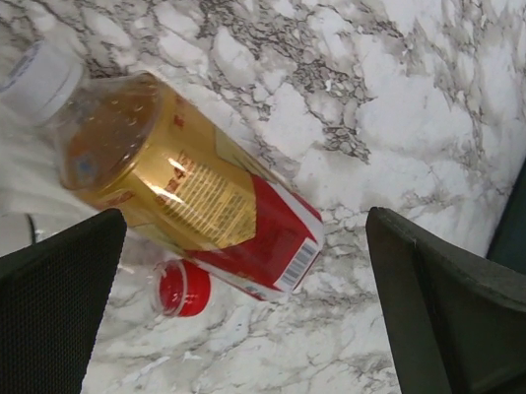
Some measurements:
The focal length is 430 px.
If the image were displayed upside down on a monitor, which of the plastic bottle near x=152, y=163 or the red cap near x=183, y=283 would a viewer see further up the screen?
Answer: the red cap
Swinging the camera left or right would put the plastic bottle near x=152, y=163 farther from the centre of view. Which is it?
Answer: right
